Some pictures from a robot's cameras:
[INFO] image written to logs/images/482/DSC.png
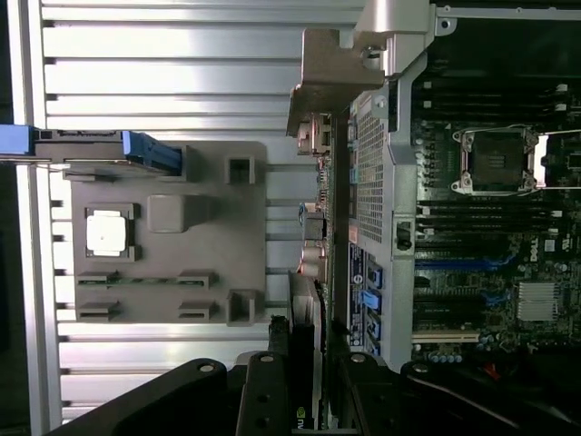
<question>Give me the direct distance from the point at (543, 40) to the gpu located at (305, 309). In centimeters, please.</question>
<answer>30.7cm</answer>
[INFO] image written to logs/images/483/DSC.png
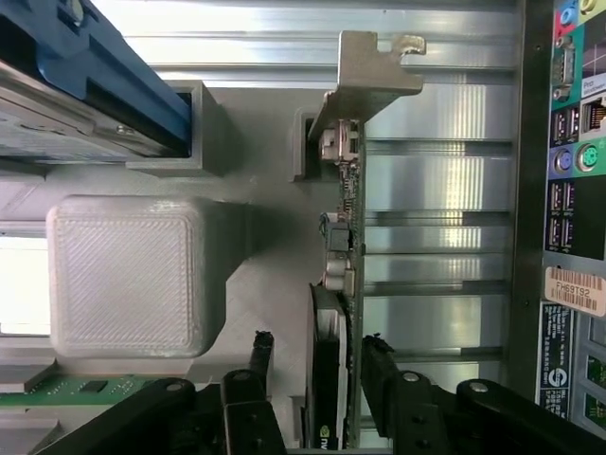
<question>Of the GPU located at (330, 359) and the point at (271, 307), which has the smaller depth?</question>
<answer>Going with the GPU located at (330, 359).</answer>
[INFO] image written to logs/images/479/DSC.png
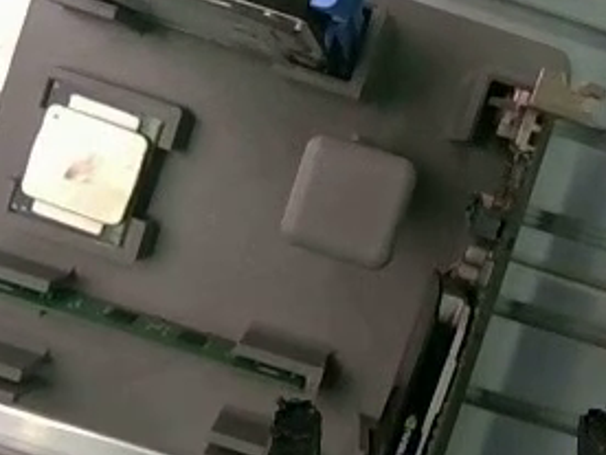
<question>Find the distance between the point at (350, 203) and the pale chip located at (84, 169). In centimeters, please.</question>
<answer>Best guess: 16.5cm.</answer>
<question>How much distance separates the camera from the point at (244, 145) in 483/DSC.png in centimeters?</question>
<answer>Maybe 20.0cm.</answer>
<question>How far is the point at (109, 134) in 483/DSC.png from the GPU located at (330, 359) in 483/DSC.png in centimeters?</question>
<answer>It comes to 10.6cm.</answer>
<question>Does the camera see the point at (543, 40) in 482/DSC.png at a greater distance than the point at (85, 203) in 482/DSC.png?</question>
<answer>no</answer>
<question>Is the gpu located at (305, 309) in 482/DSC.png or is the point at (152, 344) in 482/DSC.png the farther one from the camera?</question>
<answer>The point at (152, 344) in 482/DSC.png is farther.</answer>
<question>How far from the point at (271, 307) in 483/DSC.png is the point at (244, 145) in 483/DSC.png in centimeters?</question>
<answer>I'd say 8.9cm.</answer>
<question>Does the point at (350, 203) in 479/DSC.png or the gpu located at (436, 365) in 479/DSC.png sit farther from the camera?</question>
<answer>The gpu located at (436, 365) in 479/DSC.png, I'd say.</answer>
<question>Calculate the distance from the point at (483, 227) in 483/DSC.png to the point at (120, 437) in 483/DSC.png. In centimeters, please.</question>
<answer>Somewhere around 20.2cm.</answer>
